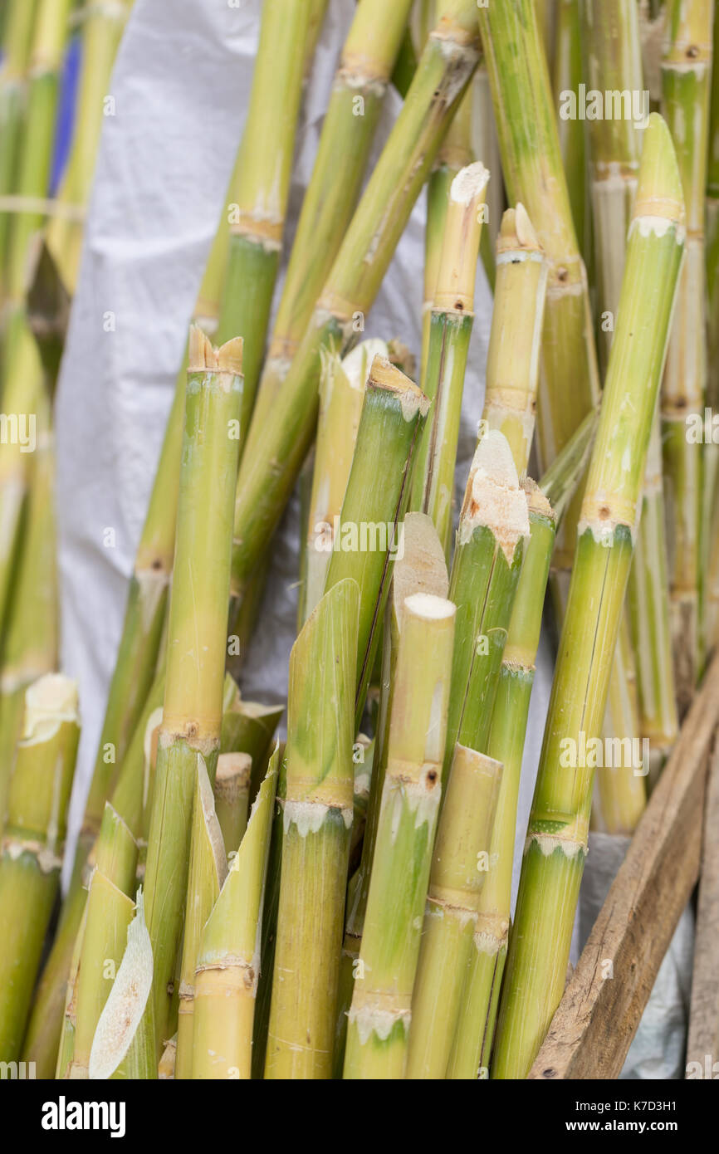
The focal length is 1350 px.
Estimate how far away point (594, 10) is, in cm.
92.8
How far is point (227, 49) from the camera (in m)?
1.092
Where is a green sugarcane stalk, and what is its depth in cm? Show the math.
Pixel: (590, 613)
Opposite edges: (520, 1077), (666, 128)
Apparent size = sqrt((666 - 520)^2 + (1077 - 128)^2) = 960 px
Real size ≈ 60.0 cm
Depth = focal length * real size / apparent size = 1350 * 60.0 / 960 = 84.4 cm
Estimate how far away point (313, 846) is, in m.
0.746
